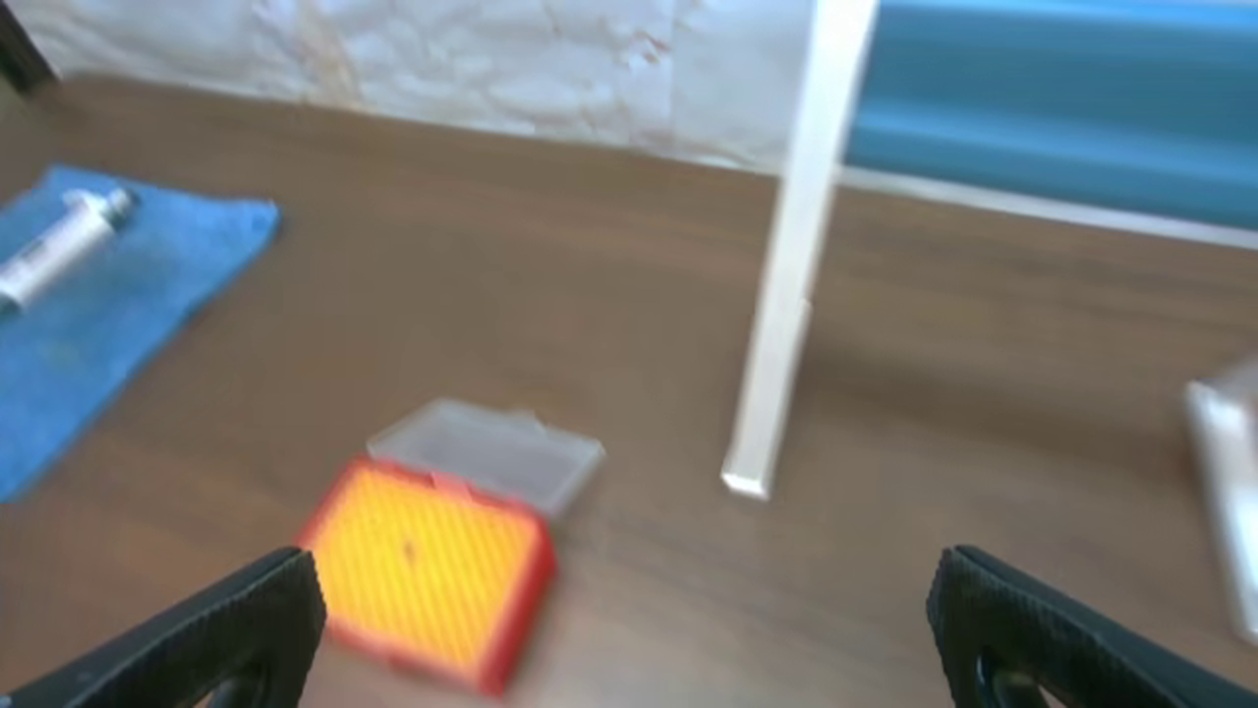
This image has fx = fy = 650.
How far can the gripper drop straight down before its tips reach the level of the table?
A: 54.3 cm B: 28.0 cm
B: 28.0 cm
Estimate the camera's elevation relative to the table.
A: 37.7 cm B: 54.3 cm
A: 37.7 cm
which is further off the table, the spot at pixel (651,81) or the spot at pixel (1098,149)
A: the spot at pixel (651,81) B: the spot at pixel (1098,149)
B: the spot at pixel (1098,149)
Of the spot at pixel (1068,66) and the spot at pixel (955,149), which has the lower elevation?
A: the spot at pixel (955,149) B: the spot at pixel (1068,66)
A: the spot at pixel (955,149)
